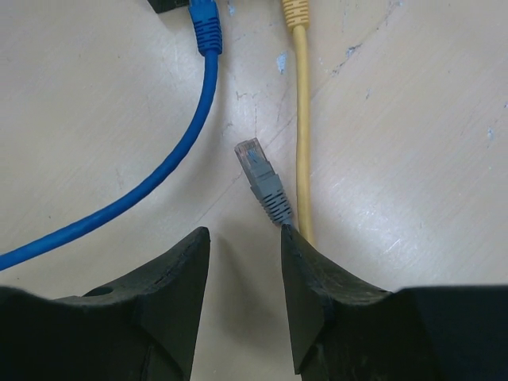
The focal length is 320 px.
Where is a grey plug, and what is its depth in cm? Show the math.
Pixel: (262, 178)
Opposite edges: (251, 190), (280, 177)
Size in the image = √((280 − 251)² + (190 − 177)²) = 32 px
Actual size ≈ 1.6 cm
Depth = focal length × actual size ÷ size in the image = 320 × 1.6 ÷ 32 = 16.0 cm
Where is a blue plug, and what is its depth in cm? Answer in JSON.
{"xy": [205, 20], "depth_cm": 14.5}
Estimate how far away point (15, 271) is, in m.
0.172
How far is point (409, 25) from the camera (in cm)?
15.8
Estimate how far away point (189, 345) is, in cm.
10.1
